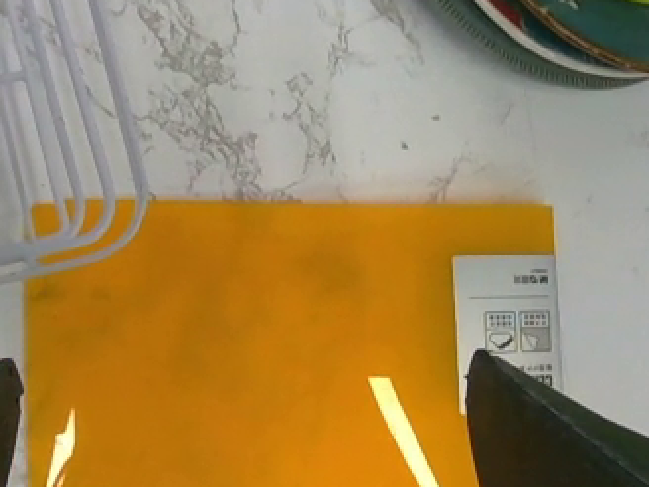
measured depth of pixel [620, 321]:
15.9 inches.
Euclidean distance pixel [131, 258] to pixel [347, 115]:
4.7 inches.
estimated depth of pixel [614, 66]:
14.0 inches.
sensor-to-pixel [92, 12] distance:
12.7 inches.
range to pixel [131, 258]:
12.4 inches.
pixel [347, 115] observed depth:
14.2 inches.
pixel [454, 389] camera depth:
13.9 inches.
